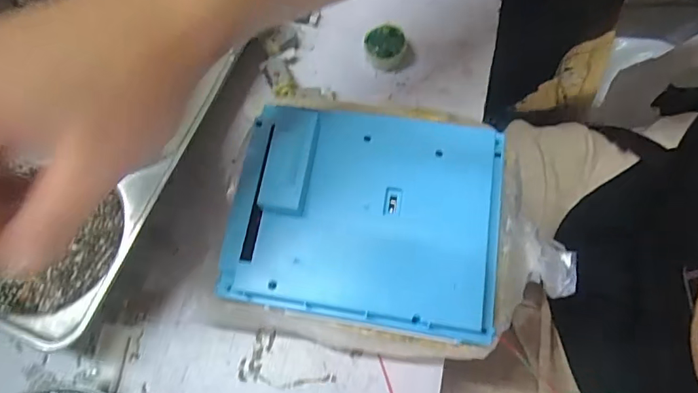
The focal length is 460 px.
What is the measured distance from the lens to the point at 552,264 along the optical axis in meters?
0.29

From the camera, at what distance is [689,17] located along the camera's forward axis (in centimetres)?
64.2

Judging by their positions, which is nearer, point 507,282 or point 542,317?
point 507,282

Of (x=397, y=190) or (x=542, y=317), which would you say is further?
(x=542, y=317)

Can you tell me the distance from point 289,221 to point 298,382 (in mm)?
110

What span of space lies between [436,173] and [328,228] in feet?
0.24

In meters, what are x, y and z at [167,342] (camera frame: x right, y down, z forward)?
(-0.120, 0.097, 0.302)

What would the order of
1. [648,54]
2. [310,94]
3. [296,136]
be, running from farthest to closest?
[648,54]
[310,94]
[296,136]

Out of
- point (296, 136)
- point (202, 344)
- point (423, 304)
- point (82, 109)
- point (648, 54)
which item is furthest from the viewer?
point (648, 54)

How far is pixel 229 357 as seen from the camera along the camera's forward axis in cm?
29.9

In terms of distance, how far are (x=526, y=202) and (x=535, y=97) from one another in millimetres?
446

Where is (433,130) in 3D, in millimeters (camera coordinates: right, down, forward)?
(53, -42, 285)

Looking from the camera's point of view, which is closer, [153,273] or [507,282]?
[507,282]

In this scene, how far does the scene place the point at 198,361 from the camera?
0.980 ft

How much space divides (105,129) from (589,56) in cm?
66.6

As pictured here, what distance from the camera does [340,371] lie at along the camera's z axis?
0.30 meters

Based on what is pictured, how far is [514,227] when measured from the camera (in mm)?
283

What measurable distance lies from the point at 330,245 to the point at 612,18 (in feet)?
2.02

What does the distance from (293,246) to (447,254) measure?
0.09 m

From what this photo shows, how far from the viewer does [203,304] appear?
0.919 ft

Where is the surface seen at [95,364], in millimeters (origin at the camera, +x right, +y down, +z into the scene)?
(-165, 110, 297)

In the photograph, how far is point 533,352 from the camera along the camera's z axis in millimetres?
358

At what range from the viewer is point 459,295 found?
9.81 inches
